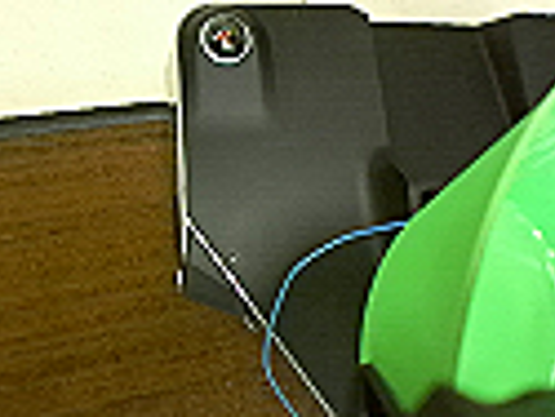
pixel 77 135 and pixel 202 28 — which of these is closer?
pixel 202 28

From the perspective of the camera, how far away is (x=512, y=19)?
0.509m

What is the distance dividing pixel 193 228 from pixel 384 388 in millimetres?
293

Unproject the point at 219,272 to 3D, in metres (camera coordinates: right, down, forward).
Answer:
(-0.053, 0.060, 0.382)

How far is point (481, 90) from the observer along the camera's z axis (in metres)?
0.515

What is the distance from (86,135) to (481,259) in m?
0.701

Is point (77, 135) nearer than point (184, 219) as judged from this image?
No

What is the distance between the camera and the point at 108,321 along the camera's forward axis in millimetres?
663

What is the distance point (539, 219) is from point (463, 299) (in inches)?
3.45

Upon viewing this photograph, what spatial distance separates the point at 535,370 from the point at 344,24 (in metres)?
0.411

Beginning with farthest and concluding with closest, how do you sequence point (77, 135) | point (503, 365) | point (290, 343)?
point (77, 135) > point (290, 343) > point (503, 365)

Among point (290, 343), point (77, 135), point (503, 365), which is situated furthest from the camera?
point (77, 135)

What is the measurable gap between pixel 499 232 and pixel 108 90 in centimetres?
68.6

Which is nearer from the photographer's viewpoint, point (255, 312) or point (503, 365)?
point (503, 365)

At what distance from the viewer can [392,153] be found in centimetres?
44.0

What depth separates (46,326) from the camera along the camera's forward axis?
652 mm

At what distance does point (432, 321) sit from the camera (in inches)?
5.17

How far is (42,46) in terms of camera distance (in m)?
0.708

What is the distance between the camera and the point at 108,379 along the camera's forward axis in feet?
2.112

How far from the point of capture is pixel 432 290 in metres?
0.137

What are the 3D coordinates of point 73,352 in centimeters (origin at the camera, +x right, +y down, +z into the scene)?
(-31.3, 22.3, 64.8)

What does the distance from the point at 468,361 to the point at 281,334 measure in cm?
22.1

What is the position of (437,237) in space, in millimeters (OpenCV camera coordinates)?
(60, 11, 147)
